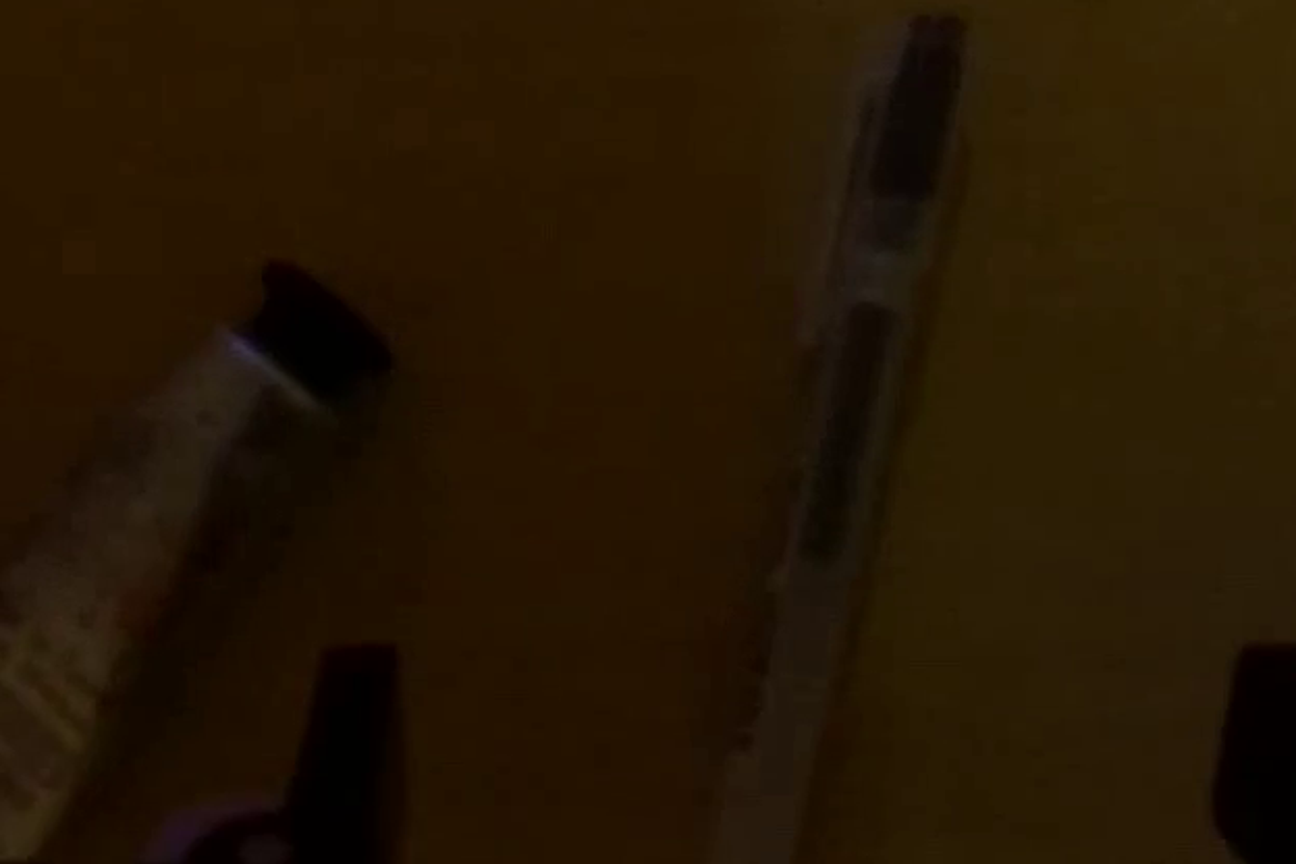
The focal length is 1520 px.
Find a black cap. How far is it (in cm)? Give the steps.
Position in the image: (302, 331)
Edge pixels: (264, 295), (371, 384)
Span in the image = √((371 − 264)² + (384 − 295)²) = 139 px
Actual span ≈ 1.5 cm
Distance = focal length × actual span / span in the image = 1520 × 1.5 / 139 = 16.4 cm
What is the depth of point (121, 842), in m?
0.17
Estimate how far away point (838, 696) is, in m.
0.18
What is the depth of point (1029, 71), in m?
0.19
